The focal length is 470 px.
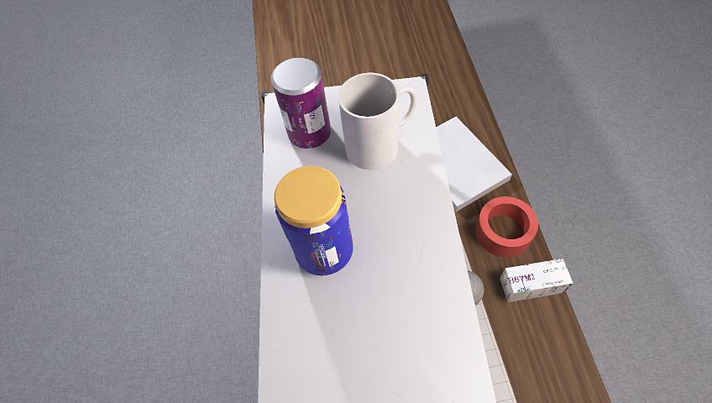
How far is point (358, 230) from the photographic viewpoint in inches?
24.48

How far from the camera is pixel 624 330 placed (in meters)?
1.430

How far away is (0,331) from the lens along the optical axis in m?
1.563

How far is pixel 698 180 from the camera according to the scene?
65.95 inches

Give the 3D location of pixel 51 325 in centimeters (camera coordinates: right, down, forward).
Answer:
(-101.6, 41.3, 156.2)

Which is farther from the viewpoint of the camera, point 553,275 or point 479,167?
point 479,167

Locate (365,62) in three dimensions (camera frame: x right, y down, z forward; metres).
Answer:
(0.024, -0.349, 1.177)

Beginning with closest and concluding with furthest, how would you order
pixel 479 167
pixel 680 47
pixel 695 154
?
pixel 479 167, pixel 695 154, pixel 680 47

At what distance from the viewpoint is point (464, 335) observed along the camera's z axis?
0.543m

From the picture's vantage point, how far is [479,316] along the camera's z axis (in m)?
0.835

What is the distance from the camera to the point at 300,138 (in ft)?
2.199

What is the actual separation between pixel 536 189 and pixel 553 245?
22.6cm

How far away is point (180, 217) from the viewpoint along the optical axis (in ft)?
5.710

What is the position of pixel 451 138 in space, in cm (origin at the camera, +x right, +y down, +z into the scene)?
(20.6, -13.5, 101.0)

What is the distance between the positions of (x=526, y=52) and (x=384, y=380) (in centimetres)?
188.9

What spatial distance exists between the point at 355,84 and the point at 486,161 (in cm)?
45.3

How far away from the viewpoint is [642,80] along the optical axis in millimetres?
1927

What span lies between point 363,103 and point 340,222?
224 mm

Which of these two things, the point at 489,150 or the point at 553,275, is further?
the point at 489,150

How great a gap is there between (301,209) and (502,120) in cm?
156.9

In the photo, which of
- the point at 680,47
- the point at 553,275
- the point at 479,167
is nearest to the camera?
the point at 553,275

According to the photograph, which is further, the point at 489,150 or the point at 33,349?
the point at 33,349

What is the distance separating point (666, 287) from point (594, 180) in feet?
1.409
